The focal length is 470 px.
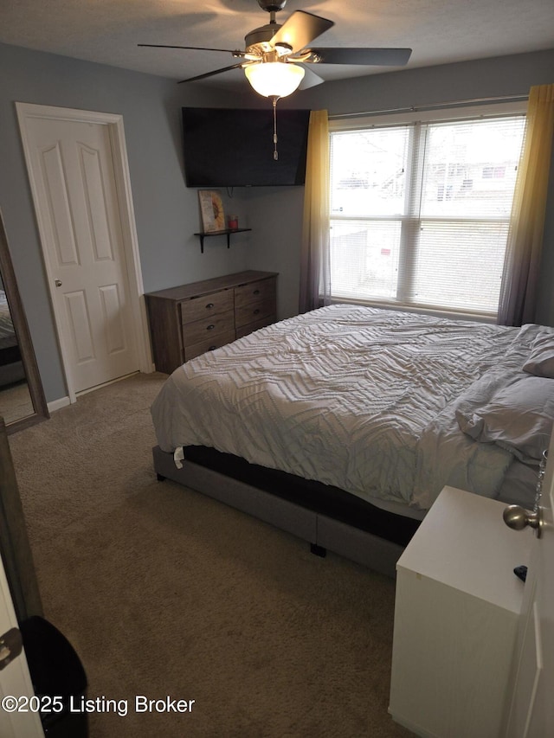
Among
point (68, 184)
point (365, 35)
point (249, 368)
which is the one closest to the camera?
point (249, 368)

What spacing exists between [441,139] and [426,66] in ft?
1.86

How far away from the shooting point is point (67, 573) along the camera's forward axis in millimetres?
2117

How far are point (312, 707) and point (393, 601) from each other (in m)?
0.56

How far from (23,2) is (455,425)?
2.87 meters

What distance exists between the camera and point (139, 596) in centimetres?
199

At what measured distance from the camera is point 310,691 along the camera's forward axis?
1.59 meters

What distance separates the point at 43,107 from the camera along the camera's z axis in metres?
3.25

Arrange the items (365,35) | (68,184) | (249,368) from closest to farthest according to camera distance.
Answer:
1. (249,368)
2. (365,35)
3. (68,184)

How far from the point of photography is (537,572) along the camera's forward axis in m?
0.89

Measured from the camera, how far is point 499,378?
7.35 ft

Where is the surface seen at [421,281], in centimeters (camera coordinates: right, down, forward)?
(133, -80, 433)

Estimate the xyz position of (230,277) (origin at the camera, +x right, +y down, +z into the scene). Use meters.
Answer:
(-0.50, -0.99, 5.06)

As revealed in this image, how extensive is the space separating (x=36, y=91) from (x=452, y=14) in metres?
2.68

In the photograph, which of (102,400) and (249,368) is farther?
(102,400)

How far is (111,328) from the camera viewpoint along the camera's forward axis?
4.14 meters

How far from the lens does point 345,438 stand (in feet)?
6.38

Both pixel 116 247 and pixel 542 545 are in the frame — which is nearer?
pixel 542 545

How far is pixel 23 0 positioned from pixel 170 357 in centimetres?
263

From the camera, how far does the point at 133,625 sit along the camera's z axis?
185 cm

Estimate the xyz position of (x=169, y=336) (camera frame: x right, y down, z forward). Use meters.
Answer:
(-0.97, -0.29, 4.22)

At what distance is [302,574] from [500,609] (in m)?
1.07

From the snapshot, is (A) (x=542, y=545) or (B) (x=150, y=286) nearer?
(A) (x=542, y=545)
